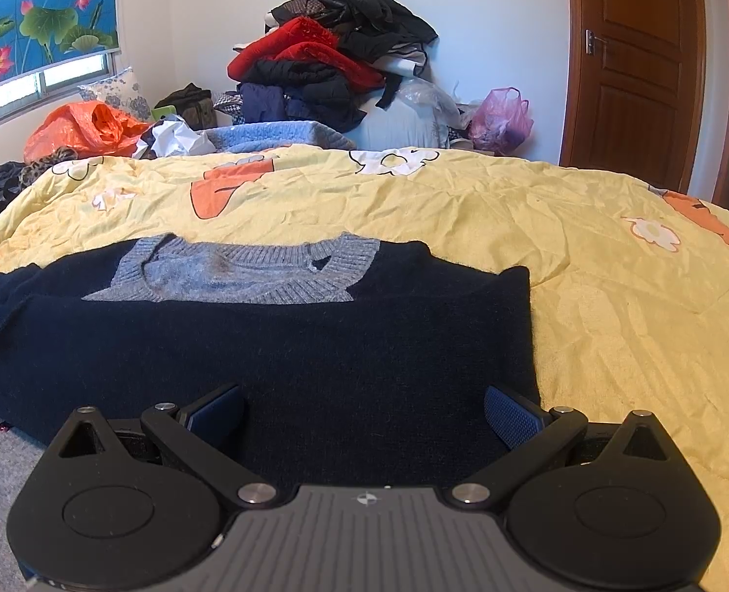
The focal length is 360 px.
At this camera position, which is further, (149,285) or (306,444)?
(149,285)

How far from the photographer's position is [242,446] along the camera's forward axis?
0.396 ft

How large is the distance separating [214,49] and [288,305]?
2692 millimetres

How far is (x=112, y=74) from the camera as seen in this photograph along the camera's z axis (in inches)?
64.55

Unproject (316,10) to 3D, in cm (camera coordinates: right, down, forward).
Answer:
(-21.5, -127.3, 124.5)

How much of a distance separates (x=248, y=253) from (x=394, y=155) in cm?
23.7

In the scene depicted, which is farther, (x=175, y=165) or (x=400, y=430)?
(x=175, y=165)

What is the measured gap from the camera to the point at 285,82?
4.123 ft

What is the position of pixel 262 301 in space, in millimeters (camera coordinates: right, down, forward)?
(-60, 3, 208)

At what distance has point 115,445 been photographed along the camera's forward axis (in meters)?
0.061

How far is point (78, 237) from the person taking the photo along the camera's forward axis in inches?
11.95

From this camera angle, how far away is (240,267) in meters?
0.244

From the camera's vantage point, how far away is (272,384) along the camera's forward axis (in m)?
0.150

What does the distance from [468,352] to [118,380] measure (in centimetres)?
16.1

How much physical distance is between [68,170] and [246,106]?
102.3 cm

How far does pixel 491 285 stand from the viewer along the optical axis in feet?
0.649

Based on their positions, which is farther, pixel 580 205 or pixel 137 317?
pixel 580 205

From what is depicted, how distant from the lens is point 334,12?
125.2cm

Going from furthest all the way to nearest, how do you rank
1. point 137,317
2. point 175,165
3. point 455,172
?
point 175,165 > point 455,172 > point 137,317

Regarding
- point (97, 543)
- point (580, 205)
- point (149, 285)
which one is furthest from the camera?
point (580, 205)

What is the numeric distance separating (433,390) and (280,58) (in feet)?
5.057

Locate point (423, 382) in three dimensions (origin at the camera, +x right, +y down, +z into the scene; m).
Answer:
(0.025, 0.037, 0.150)
